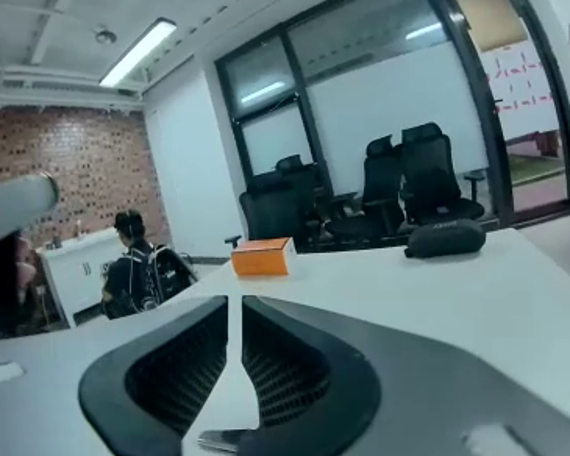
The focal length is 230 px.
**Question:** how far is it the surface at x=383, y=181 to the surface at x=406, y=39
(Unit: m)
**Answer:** 1.46 m

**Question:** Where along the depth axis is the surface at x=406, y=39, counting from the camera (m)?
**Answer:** 1.86 m

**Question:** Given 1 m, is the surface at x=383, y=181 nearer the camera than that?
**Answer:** nope

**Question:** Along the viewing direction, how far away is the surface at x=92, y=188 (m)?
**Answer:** 2.32 m

